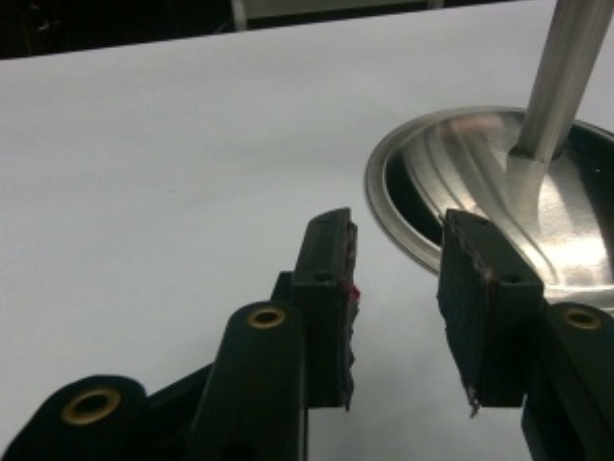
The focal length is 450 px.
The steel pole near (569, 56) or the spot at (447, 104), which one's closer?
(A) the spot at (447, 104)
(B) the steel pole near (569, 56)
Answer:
(B) the steel pole near (569, 56)
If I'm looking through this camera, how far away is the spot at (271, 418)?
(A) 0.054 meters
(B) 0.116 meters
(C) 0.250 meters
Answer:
(A) 0.054 meters
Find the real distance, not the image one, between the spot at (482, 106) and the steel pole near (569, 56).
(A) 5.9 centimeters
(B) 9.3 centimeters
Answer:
(B) 9.3 centimeters
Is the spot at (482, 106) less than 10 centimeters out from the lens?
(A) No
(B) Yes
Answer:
(A) No
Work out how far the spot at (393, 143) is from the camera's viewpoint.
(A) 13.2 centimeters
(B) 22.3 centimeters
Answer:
(B) 22.3 centimeters
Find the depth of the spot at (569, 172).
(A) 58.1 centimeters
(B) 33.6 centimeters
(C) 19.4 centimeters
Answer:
(C) 19.4 centimeters
